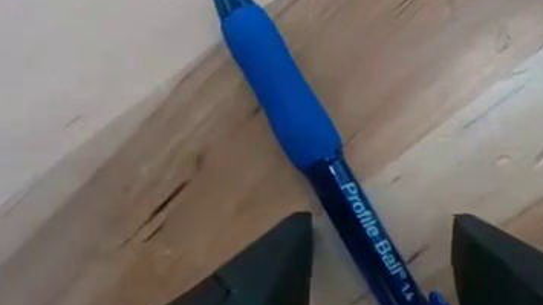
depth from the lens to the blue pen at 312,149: 0.099 metres
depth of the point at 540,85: 0.101 metres
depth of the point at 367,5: 0.104 metres
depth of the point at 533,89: 0.101 metres
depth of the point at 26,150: 0.112 metres
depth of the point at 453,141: 0.103 metres
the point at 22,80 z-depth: 0.112 metres
